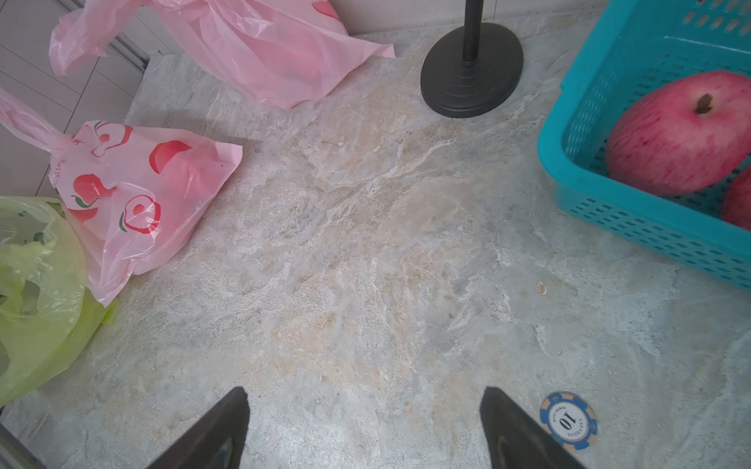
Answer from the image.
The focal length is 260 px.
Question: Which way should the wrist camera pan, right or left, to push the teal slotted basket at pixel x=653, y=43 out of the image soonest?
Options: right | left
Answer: left

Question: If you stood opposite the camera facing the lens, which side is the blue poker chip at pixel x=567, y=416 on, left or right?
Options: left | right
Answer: left

